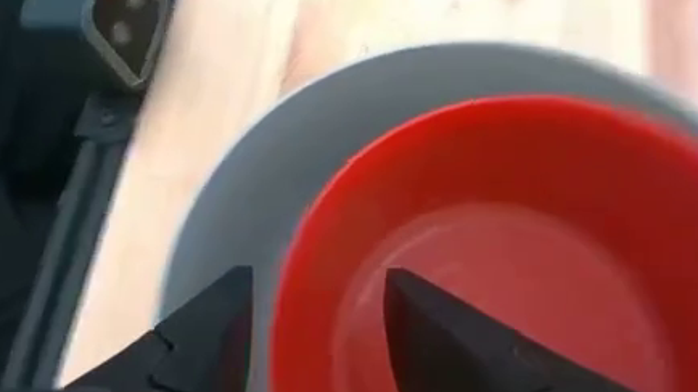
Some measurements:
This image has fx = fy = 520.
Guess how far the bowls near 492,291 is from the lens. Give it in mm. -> About 145 mm.
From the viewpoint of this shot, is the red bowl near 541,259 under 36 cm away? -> Yes.
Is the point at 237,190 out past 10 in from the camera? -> No.
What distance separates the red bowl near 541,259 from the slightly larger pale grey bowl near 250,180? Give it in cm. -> About 8.2 cm.
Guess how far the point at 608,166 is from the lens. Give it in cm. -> About 13.5 cm.
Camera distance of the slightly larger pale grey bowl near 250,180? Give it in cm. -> About 14.6 cm.
